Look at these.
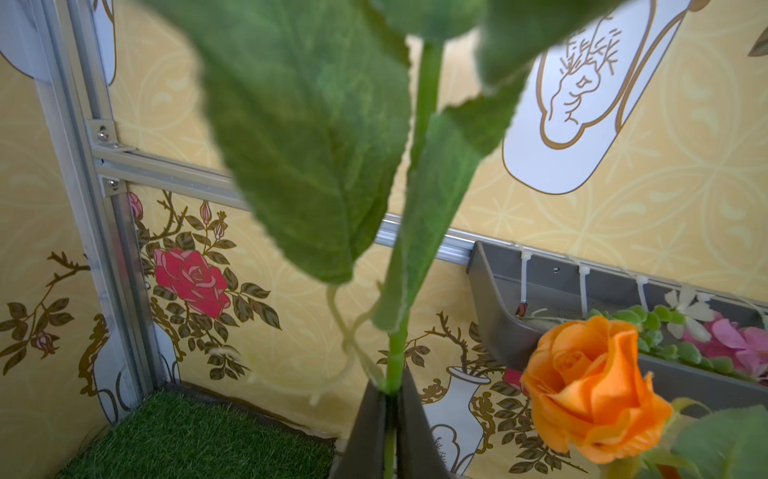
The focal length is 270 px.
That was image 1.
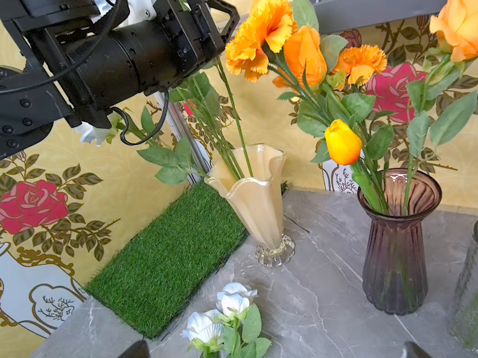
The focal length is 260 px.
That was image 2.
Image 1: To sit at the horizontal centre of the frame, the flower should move left.
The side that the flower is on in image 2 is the left.
